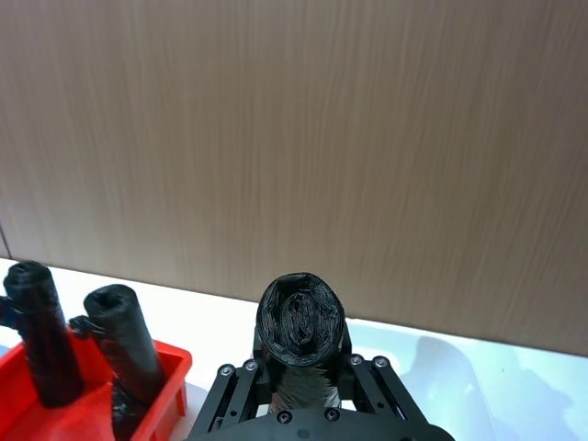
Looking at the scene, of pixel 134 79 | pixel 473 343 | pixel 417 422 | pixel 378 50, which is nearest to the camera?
pixel 417 422

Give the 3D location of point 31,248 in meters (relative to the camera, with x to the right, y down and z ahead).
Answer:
(-0.437, 0.046, 0.601)

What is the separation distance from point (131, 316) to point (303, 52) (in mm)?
316

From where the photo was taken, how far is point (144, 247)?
55.5 centimetres

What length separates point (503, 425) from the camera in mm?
397

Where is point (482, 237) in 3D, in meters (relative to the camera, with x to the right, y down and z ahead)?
(0.238, 0.021, 0.449)

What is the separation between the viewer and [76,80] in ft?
1.504

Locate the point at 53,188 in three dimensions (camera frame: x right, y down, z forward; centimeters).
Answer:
(-35.8, -4.8, 53.8)

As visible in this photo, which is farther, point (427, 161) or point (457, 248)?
point (457, 248)

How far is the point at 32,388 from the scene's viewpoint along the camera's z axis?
1.230 ft

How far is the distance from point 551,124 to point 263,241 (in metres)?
0.367

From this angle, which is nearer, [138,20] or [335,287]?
[138,20]

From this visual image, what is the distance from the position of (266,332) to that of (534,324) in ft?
1.635

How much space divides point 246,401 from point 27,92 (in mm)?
543

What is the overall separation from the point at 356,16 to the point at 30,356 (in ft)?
1.538

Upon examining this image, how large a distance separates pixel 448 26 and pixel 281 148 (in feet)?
0.718

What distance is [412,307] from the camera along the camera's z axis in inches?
20.22

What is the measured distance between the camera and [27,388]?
36.8cm

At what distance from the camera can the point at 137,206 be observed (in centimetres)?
52.4

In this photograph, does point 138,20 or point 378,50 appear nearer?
point 378,50

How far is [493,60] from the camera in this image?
36.5 cm

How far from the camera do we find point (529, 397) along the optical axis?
16.98 inches

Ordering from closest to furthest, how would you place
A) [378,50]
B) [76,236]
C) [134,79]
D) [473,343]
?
[378,50], [134,79], [473,343], [76,236]
